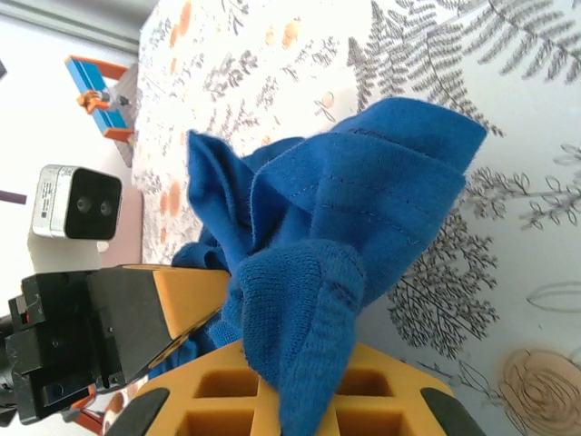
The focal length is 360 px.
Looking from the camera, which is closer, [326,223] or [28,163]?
[326,223]

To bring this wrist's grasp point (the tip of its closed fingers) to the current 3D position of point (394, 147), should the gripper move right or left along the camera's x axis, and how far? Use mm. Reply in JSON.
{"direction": "right", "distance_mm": 22}

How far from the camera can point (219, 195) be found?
133mm

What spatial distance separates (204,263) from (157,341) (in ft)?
0.146

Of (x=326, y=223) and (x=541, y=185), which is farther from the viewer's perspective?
(x=541, y=185)

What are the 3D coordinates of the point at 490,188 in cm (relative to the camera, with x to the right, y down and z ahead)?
(6.9, -1.0, 12.4)

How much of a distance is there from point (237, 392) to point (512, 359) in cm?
9.4

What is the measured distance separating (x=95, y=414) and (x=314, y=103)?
2.321 ft

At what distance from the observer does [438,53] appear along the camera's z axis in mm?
143

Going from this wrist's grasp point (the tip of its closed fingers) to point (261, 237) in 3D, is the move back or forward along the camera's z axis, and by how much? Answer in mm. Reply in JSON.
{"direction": "forward", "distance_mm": 19}

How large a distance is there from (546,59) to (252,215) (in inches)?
4.11

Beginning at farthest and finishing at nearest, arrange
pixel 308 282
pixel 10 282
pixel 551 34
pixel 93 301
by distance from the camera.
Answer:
pixel 10 282
pixel 93 301
pixel 551 34
pixel 308 282

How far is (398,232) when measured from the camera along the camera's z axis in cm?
8.0

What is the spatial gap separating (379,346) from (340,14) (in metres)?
0.170

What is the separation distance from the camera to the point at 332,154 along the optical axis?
0.271 feet

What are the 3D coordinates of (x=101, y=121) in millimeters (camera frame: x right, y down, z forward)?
(-335, -169, 626)

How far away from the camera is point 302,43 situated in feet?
0.713

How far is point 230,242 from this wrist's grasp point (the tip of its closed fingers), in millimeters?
45

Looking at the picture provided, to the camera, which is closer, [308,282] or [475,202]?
[308,282]

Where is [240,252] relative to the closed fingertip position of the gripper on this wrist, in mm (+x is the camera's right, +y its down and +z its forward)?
(-18, -22, 27)

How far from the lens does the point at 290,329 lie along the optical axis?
63 millimetres

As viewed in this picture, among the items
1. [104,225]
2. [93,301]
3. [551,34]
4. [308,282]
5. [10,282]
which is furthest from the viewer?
[10,282]

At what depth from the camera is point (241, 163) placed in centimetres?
13.3

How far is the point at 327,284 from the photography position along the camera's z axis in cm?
6.3

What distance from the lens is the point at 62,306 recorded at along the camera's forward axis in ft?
0.587

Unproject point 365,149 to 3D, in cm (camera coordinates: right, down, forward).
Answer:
(1.6, -1.5, 8.0)

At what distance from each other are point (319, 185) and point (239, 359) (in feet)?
0.139
